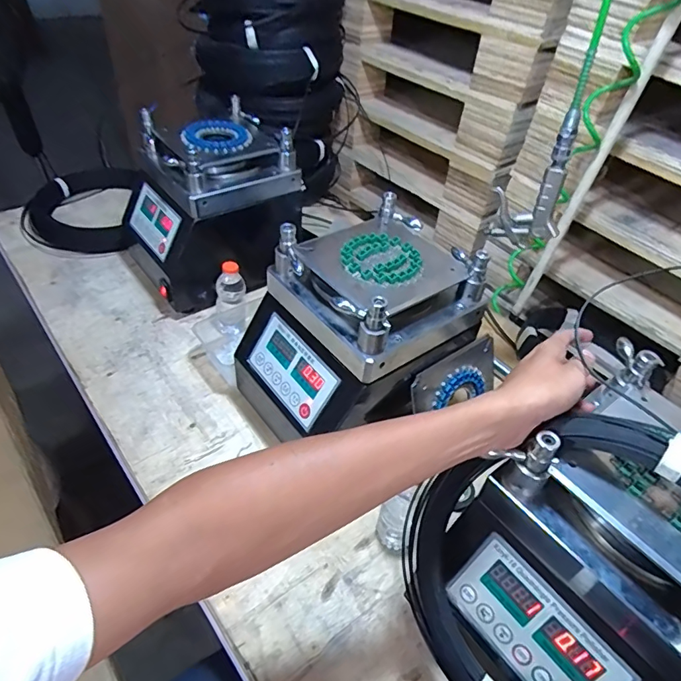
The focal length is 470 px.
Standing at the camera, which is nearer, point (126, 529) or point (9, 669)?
point (9, 669)

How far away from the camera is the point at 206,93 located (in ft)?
4.041

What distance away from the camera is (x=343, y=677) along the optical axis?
0.503 meters

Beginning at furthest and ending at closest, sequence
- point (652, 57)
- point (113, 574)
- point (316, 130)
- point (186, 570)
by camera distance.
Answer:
1. point (316, 130)
2. point (652, 57)
3. point (186, 570)
4. point (113, 574)

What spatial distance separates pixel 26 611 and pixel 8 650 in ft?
0.060

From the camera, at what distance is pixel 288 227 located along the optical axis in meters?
0.597

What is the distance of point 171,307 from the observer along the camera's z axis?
2.991 ft

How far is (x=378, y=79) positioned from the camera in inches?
49.43

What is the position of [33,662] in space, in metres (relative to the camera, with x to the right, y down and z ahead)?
(-0.134, 0.141, 0.199)

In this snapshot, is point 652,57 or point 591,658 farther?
point 652,57

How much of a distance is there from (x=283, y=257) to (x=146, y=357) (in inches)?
14.64

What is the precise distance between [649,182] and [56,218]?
4.337 ft

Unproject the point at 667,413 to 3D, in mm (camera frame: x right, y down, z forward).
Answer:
(326, 74, 463)

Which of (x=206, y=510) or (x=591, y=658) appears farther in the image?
(x=591, y=658)

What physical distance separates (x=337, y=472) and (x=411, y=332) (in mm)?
283

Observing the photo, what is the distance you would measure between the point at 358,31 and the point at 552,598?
4.054ft

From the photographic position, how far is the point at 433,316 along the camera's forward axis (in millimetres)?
602

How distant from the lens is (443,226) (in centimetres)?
119.0

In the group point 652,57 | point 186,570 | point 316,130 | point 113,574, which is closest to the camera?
point 113,574

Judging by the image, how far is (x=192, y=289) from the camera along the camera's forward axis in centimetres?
100.5

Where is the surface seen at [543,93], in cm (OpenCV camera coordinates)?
(36.9, -44.7, 88.2)

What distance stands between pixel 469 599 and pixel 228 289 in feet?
2.030

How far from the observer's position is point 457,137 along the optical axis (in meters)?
1.059
